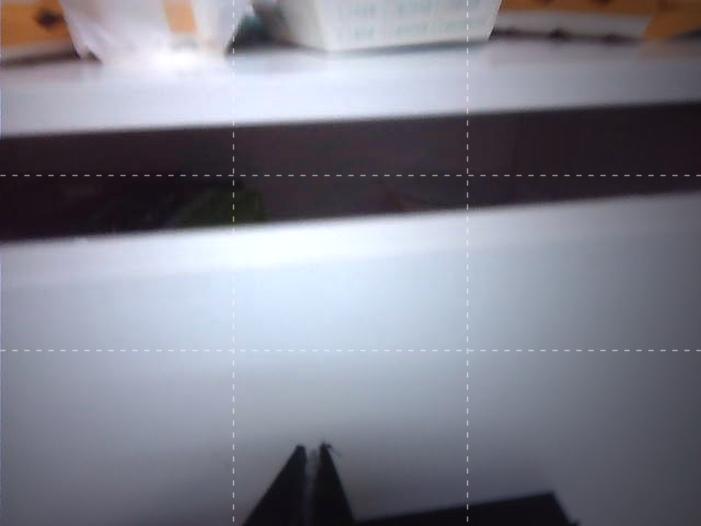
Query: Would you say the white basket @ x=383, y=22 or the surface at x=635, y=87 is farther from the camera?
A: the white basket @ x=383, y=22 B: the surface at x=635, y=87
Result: A
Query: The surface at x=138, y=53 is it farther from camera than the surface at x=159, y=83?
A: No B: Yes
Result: B
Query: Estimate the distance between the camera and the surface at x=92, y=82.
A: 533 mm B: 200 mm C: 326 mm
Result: B
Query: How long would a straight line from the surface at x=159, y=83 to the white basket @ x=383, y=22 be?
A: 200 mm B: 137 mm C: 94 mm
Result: B
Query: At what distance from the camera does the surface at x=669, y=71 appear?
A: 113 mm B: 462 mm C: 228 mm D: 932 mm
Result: C
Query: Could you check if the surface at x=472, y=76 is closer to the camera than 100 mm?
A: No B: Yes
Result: A
